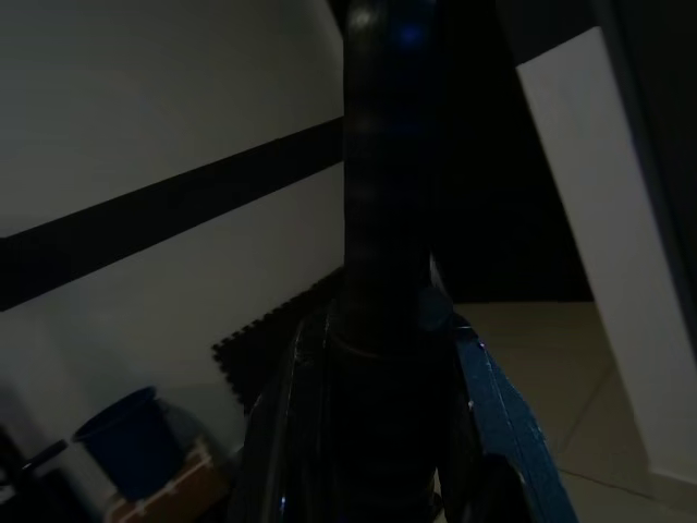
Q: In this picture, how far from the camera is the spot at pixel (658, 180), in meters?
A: 0.740 meters.
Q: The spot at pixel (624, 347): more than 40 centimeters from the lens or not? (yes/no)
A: Yes.
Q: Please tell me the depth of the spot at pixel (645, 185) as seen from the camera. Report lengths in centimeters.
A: 72.6 centimeters.
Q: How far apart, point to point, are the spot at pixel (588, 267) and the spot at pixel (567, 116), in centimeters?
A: 29.7 centimeters.
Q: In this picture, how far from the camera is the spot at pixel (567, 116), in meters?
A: 0.759 meters.
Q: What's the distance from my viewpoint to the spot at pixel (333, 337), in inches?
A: 3.0 inches.
